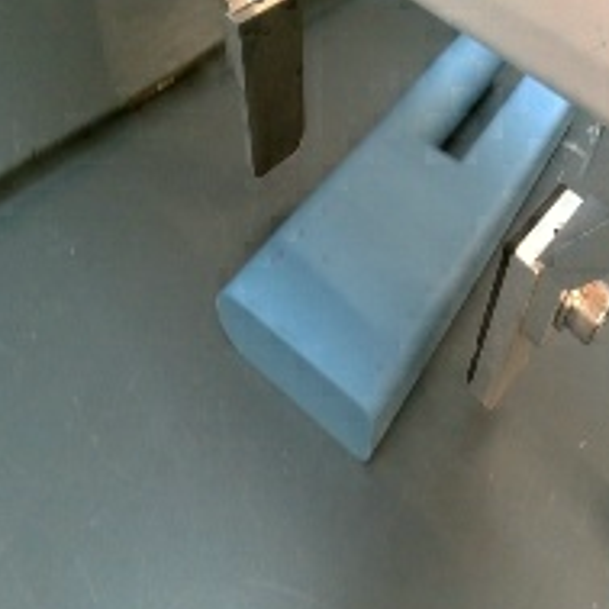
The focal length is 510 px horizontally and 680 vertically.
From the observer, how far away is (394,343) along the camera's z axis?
12.5 cm

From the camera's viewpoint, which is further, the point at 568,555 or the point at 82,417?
the point at 82,417

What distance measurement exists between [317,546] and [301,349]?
0.118 ft

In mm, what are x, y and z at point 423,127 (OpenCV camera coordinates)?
(41, -45, 173)

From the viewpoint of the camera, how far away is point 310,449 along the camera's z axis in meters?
0.13

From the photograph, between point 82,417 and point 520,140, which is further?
point 520,140

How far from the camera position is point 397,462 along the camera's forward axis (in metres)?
0.13

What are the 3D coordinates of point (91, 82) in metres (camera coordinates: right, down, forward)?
(-0.078, -0.061, 0.196)

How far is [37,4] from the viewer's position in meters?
0.19

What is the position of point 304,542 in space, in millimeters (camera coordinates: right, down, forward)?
(0, 43, 120)

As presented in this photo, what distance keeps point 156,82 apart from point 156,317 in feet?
0.29

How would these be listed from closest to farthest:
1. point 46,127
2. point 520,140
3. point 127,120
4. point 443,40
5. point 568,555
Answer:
1. point 568,555
2. point 520,140
3. point 46,127
4. point 127,120
5. point 443,40

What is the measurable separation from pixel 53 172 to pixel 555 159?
7.44 inches

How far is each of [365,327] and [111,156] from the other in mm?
121

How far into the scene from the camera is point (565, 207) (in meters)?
0.10

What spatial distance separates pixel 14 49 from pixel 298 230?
11.5 cm

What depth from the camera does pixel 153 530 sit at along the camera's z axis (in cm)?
12.3

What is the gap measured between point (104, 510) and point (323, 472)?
55 millimetres

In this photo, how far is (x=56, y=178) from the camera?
191 mm

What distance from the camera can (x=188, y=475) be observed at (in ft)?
0.43

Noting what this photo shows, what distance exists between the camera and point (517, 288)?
0.11m

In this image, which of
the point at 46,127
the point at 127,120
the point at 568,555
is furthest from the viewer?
the point at 127,120
